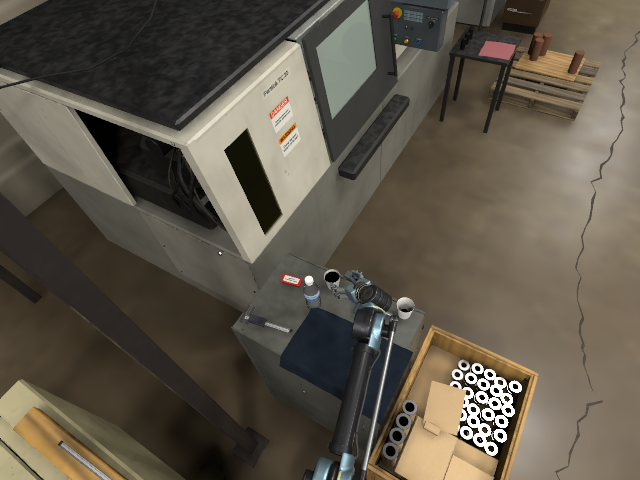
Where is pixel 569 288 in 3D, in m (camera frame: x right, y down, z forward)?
(1.674, 0.325, 2.737)

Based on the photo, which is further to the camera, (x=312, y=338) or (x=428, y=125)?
(x=428, y=125)

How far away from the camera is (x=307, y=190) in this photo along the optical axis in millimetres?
2258

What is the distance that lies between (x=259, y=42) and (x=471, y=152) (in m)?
2.414

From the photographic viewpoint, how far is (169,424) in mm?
2442

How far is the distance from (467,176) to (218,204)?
242.8 cm

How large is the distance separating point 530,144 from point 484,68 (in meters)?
1.253

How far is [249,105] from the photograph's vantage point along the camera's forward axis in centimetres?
170.9

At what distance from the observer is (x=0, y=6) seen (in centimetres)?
293.1

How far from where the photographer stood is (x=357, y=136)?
8.529ft

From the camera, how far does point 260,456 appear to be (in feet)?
7.520

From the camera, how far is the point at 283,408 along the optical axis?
243.8cm

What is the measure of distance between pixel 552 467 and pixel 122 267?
3.111 metres

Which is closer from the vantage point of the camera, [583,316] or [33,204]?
[583,316]

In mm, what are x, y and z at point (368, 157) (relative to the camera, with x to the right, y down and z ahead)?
(305, -519, 2565)

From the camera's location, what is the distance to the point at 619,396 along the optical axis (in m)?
2.310

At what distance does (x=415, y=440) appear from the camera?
1797 mm

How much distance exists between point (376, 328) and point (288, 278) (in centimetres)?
65.0

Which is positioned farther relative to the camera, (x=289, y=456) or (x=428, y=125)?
(x=428, y=125)

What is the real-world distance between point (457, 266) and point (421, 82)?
1562 mm

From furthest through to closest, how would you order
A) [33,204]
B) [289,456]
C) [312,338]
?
[33,204] > [289,456] > [312,338]

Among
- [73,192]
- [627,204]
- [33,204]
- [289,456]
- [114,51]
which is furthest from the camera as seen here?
[33,204]

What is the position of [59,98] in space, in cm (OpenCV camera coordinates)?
(-113.6, -61.7, 177.9)
